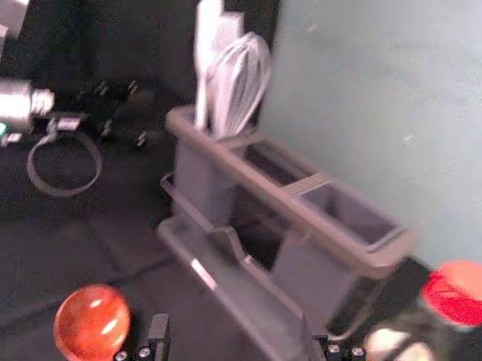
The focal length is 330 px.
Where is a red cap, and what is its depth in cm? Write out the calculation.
Position in the image: (453, 289)
Endpoints: (451, 261), (451, 322)
Size in the image = 322 - 261 = 61 px
True size: about 3.4 cm
Distance from the camera = focal length * true size / size in the image = 330 * 3.4 / 61 = 18.4 cm
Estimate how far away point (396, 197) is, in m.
0.756
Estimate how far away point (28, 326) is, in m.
0.298
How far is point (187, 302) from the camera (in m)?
0.343
